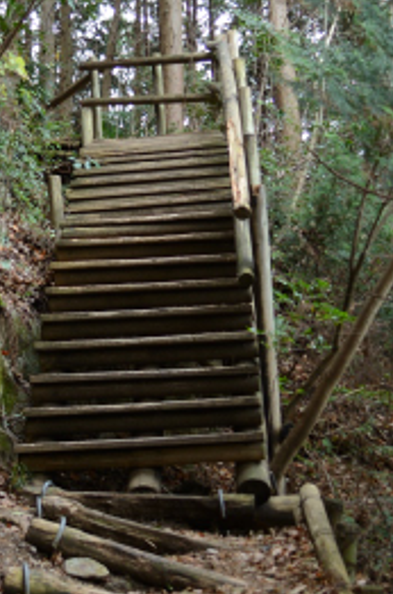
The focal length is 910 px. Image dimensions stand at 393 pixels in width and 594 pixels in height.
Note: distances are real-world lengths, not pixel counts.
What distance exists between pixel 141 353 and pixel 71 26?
14940mm

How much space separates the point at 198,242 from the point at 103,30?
15.6 metres

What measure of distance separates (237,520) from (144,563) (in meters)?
1.22

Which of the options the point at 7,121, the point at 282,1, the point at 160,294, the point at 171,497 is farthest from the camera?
the point at 282,1

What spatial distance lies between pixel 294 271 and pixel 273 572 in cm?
630

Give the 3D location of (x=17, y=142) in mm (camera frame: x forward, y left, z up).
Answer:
(10155, 2042, 1758)

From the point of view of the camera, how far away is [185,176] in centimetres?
944

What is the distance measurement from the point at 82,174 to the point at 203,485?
3996 mm

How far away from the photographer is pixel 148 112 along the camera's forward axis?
66.8ft

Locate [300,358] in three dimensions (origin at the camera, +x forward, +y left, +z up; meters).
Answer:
(10.58, -1.18, -0.69)

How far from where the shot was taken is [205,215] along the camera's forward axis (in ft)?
28.0

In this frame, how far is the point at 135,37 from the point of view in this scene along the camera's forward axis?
21.9m

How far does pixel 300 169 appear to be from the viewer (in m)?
12.9

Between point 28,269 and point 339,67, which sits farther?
point 28,269

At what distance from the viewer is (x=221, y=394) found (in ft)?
24.8

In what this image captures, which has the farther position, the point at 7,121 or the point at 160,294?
the point at 7,121

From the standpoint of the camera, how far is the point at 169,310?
766 cm

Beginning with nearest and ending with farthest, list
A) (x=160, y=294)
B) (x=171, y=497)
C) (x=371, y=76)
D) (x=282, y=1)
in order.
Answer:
(x=371, y=76) → (x=171, y=497) → (x=160, y=294) → (x=282, y=1)

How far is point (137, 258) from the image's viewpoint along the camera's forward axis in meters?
8.42

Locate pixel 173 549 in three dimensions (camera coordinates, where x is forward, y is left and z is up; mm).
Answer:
(6019, 156, -1623)

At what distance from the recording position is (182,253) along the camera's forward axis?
8424 millimetres

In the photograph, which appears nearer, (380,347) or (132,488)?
(132,488)

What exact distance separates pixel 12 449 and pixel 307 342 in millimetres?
4526
